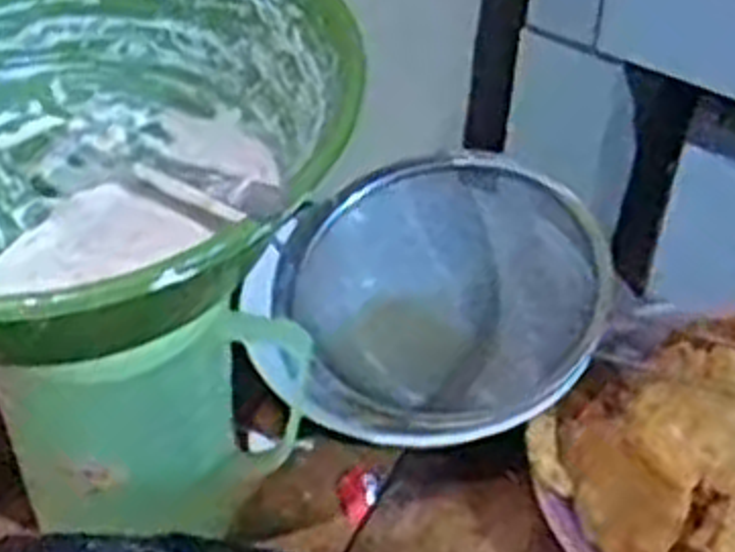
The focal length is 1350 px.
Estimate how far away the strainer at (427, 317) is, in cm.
73.0
